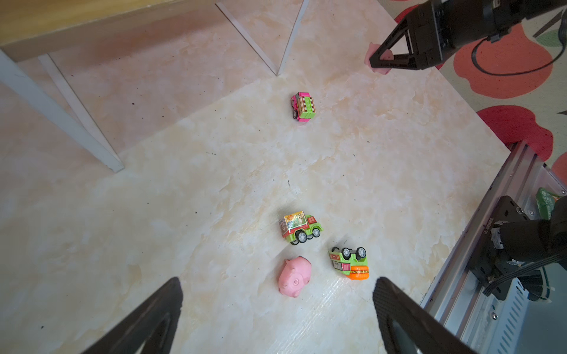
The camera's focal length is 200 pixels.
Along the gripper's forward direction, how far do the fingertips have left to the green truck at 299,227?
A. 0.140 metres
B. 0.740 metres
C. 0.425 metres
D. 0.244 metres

A

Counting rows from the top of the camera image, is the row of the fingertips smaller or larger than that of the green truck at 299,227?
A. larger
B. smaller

A

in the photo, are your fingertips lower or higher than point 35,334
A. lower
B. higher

B

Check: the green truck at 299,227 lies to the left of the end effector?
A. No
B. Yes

A

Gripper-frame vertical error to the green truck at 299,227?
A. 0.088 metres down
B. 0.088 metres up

A

